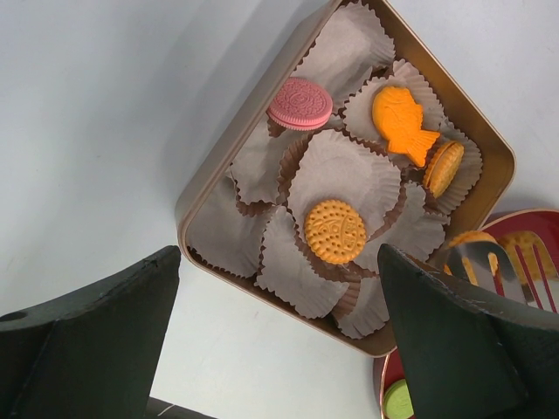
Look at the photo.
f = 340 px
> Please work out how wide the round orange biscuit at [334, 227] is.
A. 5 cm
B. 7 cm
A
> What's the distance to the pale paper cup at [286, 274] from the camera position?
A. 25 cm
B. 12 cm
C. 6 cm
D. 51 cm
A
